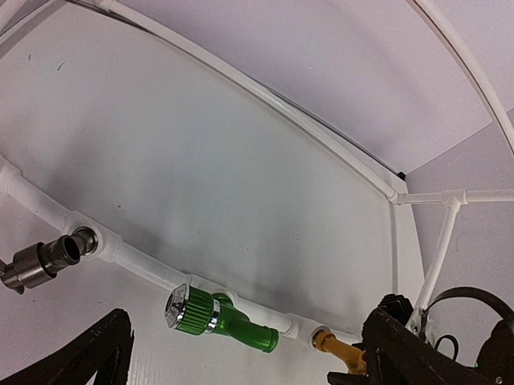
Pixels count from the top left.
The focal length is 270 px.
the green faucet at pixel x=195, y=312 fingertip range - 10.8 centimeters
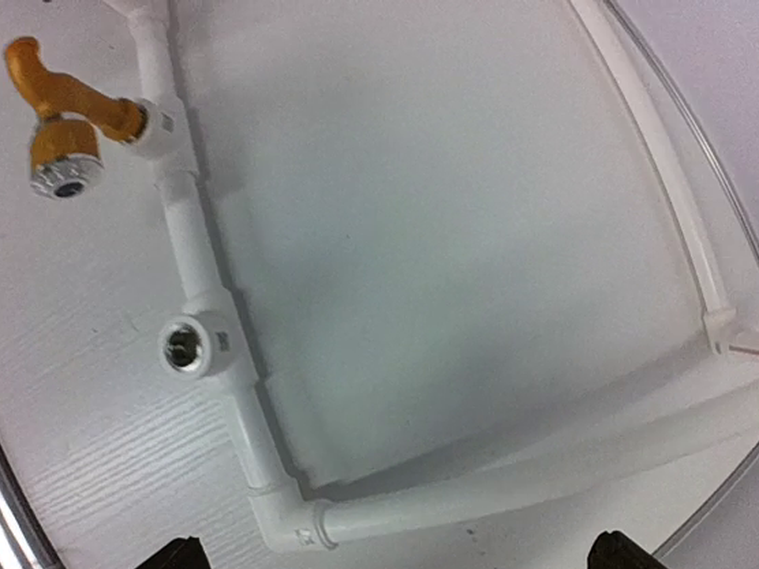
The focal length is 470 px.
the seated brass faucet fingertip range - 21.7 centimeters
